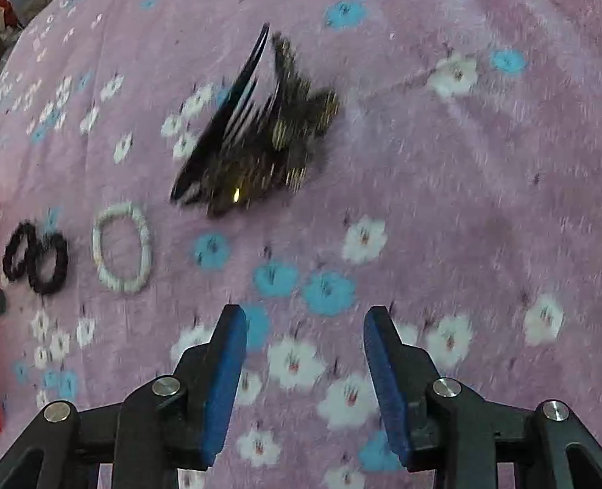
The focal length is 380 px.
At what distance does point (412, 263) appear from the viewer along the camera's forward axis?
15.1 centimetres

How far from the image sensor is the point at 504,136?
0.148 metres

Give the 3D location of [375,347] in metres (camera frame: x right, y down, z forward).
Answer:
(0.021, 0.029, 0.102)

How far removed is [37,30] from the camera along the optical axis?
0.487m

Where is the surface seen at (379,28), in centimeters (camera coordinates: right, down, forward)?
(4.6, -12.6, 18.9)

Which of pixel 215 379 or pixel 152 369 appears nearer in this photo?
pixel 215 379

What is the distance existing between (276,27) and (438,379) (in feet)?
0.761

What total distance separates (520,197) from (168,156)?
0.657 ft

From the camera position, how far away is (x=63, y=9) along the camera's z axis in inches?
18.02

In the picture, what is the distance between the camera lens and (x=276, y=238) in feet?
0.586

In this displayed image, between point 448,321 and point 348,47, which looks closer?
point 448,321

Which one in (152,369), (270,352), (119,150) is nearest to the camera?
(270,352)

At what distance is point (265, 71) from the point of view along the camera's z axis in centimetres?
21.2

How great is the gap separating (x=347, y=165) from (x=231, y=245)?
7.0cm

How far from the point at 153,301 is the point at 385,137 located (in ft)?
0.496

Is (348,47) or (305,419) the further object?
(348,47)

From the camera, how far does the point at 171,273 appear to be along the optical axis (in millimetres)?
197

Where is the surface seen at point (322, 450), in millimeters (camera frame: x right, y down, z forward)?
(9, 89, 144)

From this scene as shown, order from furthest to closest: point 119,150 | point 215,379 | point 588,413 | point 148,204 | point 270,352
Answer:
point 119,150
point 148,204
point 270,352
point 588,413
point 215,379

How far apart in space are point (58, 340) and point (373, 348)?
0.232 metres

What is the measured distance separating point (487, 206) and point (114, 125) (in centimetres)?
26.8

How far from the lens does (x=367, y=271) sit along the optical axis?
0.518 feet

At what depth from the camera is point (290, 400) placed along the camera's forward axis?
0.509 ft
